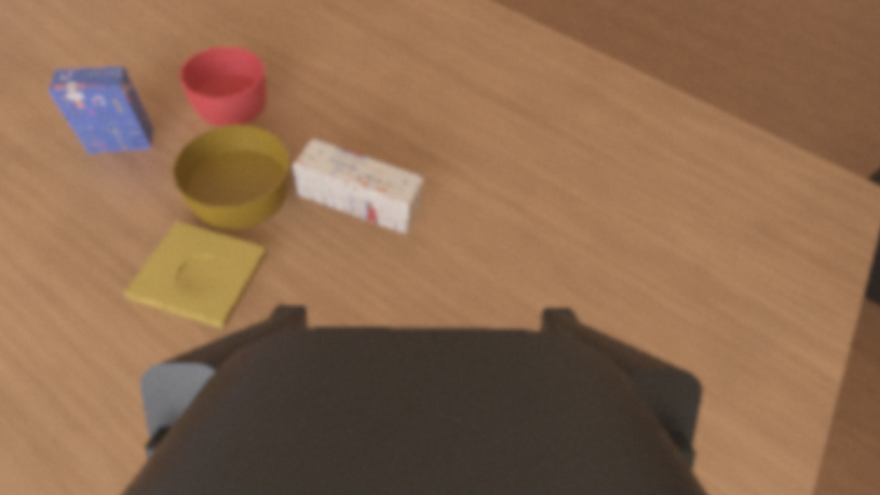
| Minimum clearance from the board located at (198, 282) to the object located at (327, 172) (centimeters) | 5.8 |
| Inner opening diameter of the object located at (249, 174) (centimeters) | 8.1 |
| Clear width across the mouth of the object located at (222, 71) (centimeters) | 6.6 |
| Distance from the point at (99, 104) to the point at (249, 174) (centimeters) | 11.8 |
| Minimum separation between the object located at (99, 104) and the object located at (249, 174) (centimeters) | 4.9 |
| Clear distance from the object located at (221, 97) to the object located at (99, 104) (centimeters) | 3.4 |
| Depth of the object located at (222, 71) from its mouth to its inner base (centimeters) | 2.8 |
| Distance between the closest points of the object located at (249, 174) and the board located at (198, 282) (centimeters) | 0.7 |
